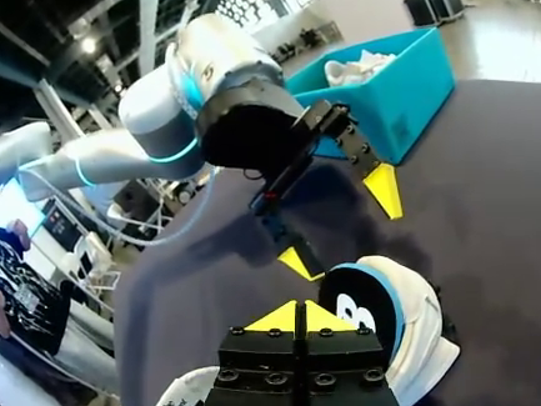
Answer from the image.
Prompt: What's the range from the camera to the surface at column 315, row 277? Roughly is fine. Reply in plain English.
Response: The surface at column 315, row 277 appears at a camera distance of 216 millimeters.

Prompt: What's nearer the camera in this picture, the surface at column 306, row 159 or the surface at column 361, row 285? Reply in plain English.
Response: Between the surface at column 306, row 159 and the surface at column 361, row 285, the one that comes first in depth is the surface at column 361, row 285.

Prompt: what is distance between the surface at column 452, row 204 and the surface at column 315, row 277
Roughly is fine. Reply in plain English.
Response: The surface at column 452, row 204 and the surface at column 315, row 277 are 193 millimeters apart.

